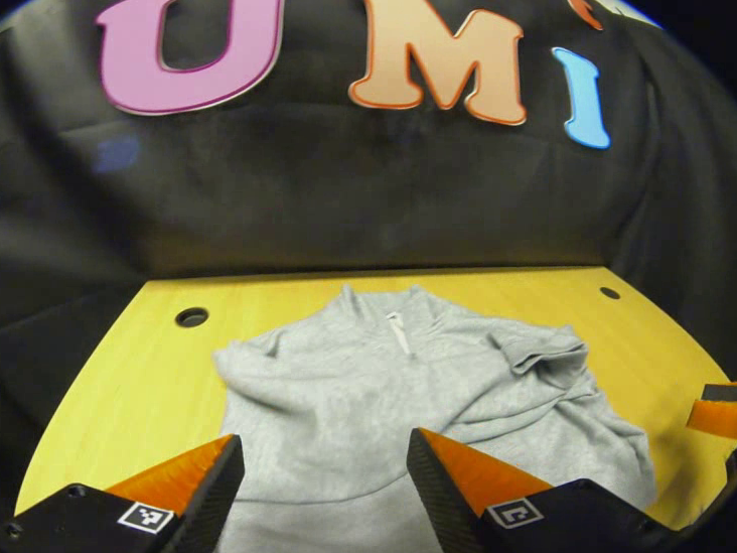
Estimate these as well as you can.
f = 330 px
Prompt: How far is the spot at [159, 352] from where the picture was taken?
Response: 13.2 in

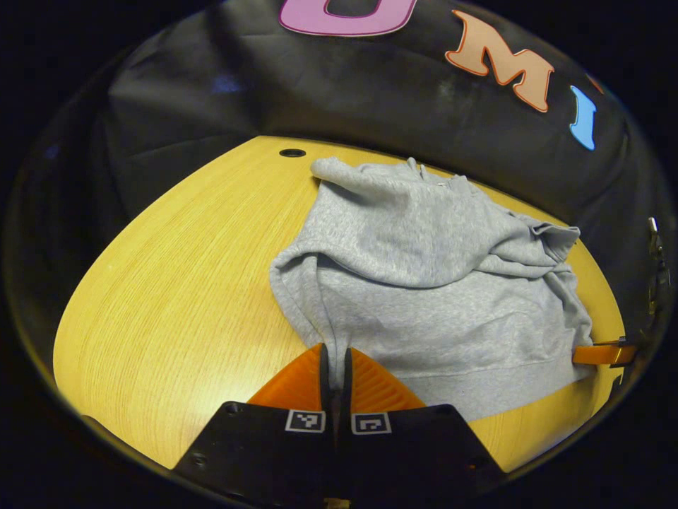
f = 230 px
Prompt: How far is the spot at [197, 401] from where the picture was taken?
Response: 3.9 in

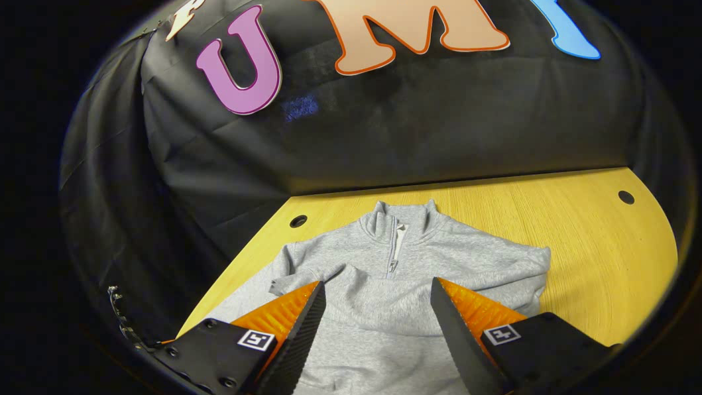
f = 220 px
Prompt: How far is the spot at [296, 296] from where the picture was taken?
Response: 4.9 in

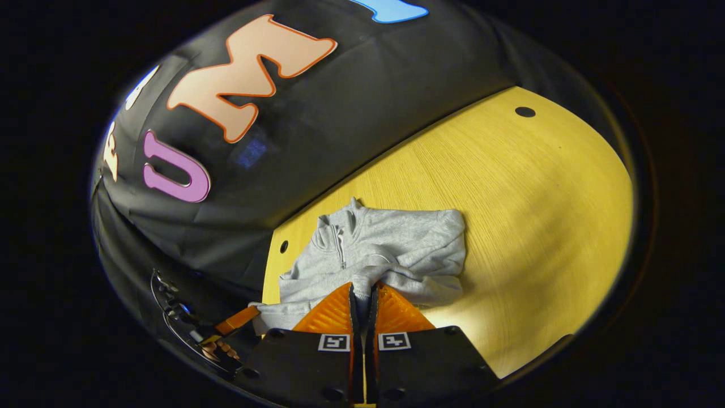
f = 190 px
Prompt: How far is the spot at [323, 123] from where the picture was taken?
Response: 15.0 in

